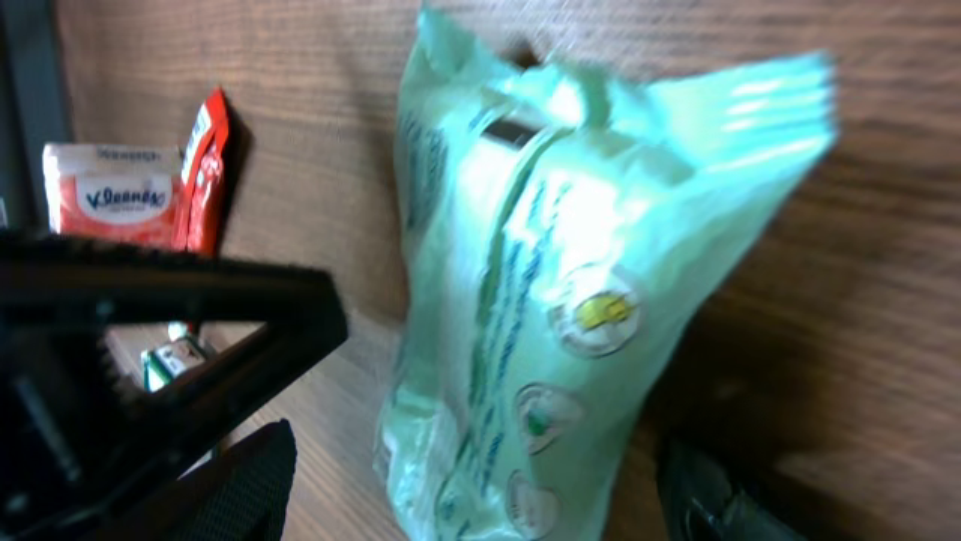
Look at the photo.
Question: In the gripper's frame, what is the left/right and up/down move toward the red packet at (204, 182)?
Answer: left by 0.114 m / up by 0.020 m

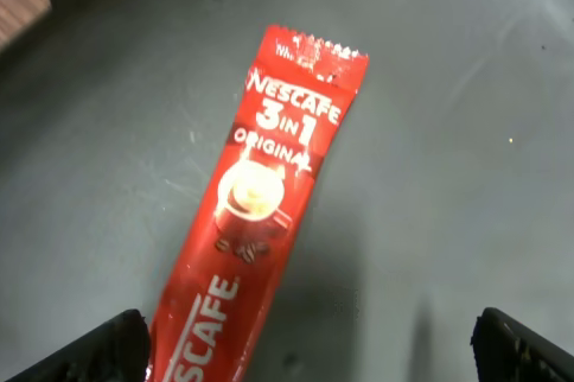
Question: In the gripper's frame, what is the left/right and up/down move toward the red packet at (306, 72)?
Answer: left by 0.002 m / up by 0.052 m

